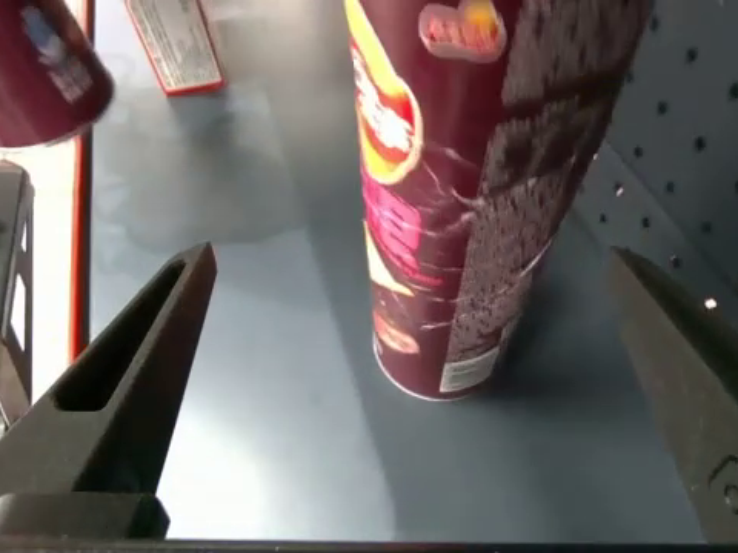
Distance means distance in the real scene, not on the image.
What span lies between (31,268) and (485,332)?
0.476m

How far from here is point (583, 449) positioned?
239 millimetres

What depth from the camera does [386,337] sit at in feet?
0.707

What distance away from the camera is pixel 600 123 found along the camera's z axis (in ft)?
0.383

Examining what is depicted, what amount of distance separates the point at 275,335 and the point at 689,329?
0.217 metres

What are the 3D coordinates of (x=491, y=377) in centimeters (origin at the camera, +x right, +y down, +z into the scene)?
(5.9, 4.9, 24.2)

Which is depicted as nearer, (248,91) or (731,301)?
(731,301)

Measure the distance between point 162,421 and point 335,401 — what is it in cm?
16.9

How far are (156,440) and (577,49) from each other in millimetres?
104

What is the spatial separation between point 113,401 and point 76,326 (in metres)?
0.242

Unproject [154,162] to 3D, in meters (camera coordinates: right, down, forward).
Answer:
(-0.150, -0.080, 0.354)

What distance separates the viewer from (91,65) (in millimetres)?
233

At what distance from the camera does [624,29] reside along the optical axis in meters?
0.093

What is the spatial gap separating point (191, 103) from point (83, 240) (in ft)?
0.442

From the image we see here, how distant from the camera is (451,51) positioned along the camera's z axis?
92 millimetres

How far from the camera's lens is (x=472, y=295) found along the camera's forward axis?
161 millimetres

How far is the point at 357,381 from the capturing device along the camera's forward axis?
261 mm

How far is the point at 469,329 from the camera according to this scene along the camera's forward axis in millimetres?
182

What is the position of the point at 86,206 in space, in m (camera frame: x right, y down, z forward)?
(-0.187, -0.046, 0.334)

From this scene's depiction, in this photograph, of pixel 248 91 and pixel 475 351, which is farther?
pixel 248 91

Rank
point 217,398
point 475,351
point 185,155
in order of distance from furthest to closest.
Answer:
point 185,155 > point 217,398 > point 475,351

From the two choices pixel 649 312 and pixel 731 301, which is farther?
pixel 731 301

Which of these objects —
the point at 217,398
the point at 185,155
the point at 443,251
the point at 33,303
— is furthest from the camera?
the point at 33,303
